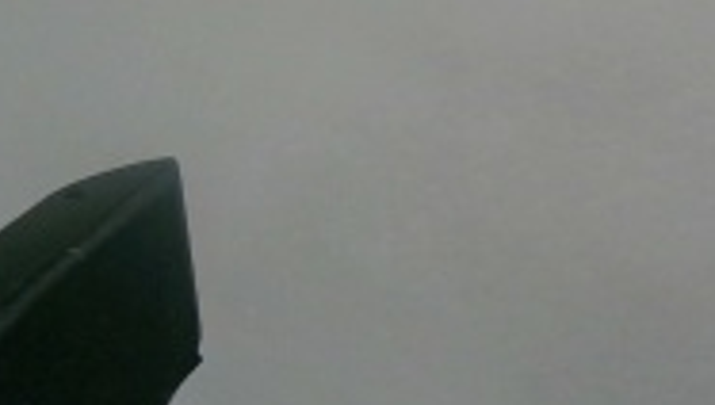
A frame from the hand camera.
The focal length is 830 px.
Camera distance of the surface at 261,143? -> About 204 millimetres.
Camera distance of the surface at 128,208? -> About 84 millimetres.
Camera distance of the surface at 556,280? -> About 171 millimetres.
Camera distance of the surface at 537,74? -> About 200 millimetres.
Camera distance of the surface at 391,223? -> About 186 millimetres.
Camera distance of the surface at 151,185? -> About 89 millimetres.
